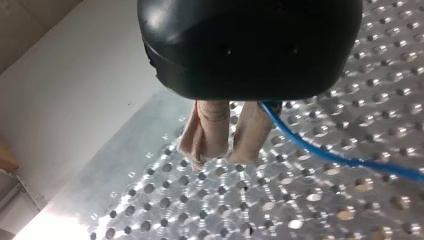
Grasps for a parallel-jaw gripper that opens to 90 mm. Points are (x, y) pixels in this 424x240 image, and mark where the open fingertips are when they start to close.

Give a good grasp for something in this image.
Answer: [[292, 131], [319, 177]]

